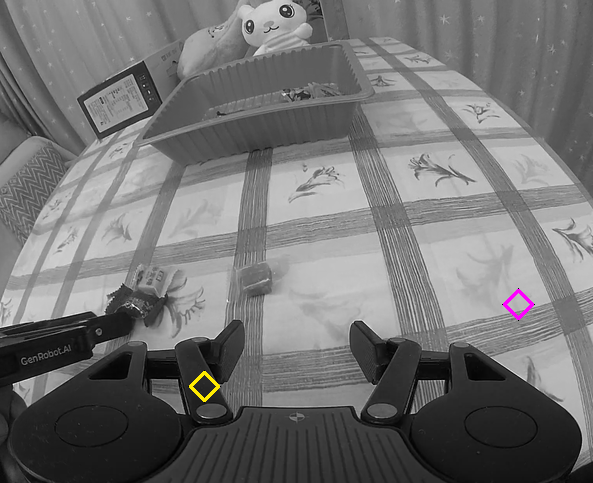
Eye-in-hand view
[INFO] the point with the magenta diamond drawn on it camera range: 6.1 inches
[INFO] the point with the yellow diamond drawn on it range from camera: 2.5 inches
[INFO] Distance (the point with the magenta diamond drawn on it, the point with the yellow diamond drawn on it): 7.8 inches
